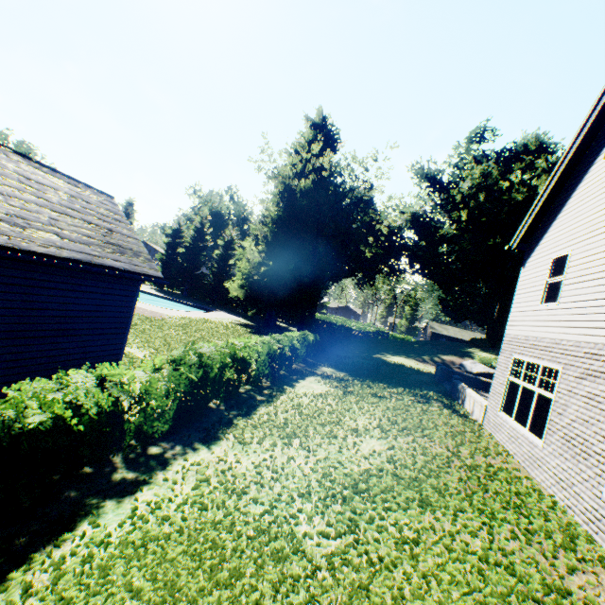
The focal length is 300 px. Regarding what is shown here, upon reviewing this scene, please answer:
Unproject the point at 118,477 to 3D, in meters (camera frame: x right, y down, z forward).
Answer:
(-3.12, 2.98, 5.14)

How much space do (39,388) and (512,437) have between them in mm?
11463

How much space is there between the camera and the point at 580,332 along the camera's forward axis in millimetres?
7109

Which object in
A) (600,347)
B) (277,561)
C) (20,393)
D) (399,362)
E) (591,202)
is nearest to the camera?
(277,561)

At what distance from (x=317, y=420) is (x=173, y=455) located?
448cm

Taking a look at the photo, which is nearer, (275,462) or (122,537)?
(122,537)

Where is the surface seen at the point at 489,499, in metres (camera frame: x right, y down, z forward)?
(3.52, 3.72, 5.71)

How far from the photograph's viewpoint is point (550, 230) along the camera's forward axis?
9.83 m

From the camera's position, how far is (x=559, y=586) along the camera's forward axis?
3.92 meters

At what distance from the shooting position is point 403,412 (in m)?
10.5

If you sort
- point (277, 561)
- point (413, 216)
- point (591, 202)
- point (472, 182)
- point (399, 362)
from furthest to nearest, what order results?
point (413, 216)
point (472, 182)
point (399, 362)
point (591, 202)
point (277, 561)

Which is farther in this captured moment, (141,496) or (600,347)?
(600,347)

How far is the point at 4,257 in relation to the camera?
573cm

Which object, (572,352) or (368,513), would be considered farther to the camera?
(572,352)

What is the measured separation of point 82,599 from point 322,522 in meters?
3.04

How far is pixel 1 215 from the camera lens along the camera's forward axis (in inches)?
244

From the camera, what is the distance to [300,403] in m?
10.6

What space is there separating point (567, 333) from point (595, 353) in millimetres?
1211

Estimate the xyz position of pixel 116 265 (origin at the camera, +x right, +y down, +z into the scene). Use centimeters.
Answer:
(-512, -103, 834)

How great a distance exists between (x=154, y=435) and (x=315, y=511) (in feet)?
13.2

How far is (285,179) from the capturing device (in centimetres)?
2877

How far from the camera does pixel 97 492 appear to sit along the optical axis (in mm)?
4695

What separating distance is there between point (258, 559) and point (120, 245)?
878 centimetres
